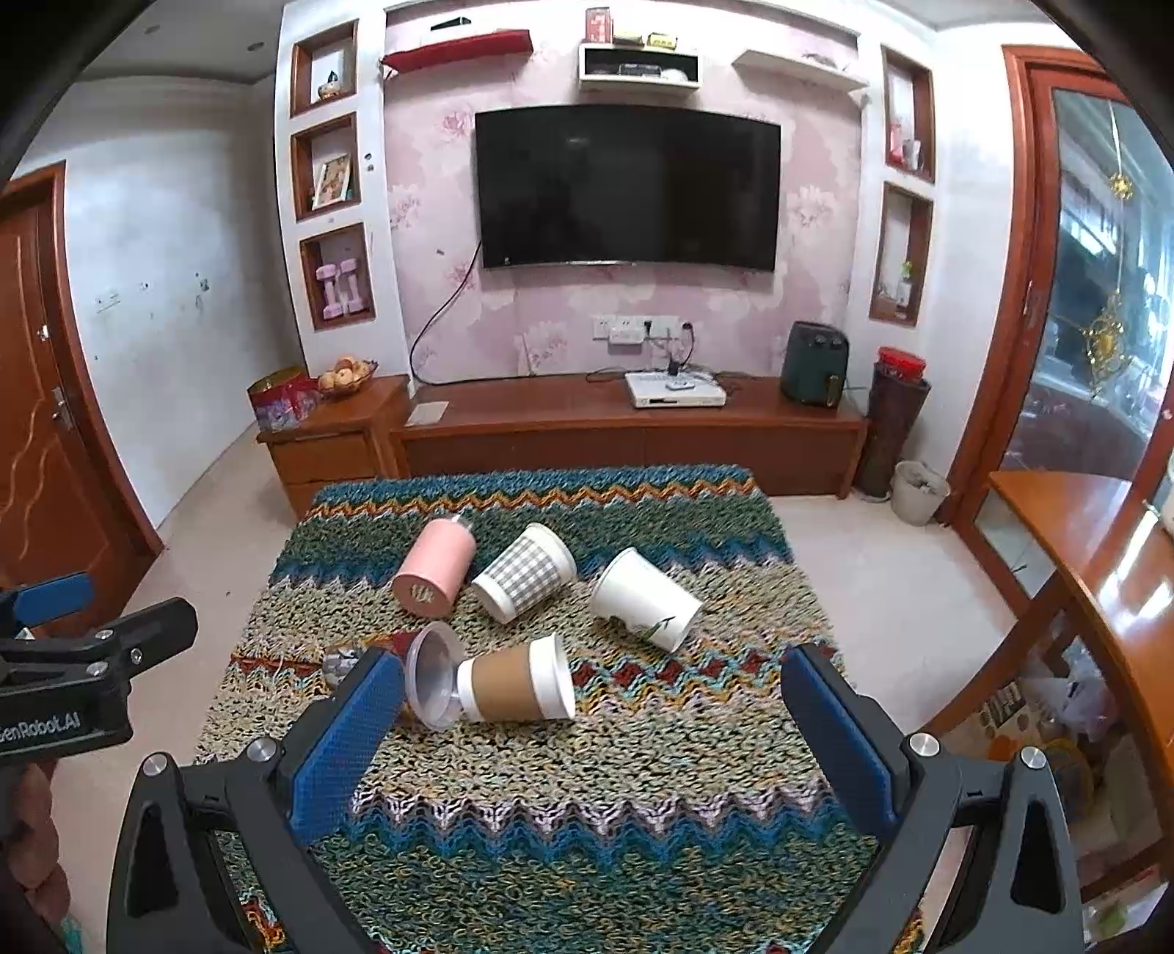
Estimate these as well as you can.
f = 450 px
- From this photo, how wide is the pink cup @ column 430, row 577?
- 62 mm.
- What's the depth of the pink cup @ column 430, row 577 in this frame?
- 407 mm.
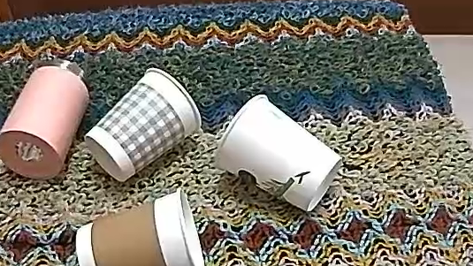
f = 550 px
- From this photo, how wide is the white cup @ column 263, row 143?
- 59 mm.
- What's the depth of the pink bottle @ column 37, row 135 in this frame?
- 440 mm.
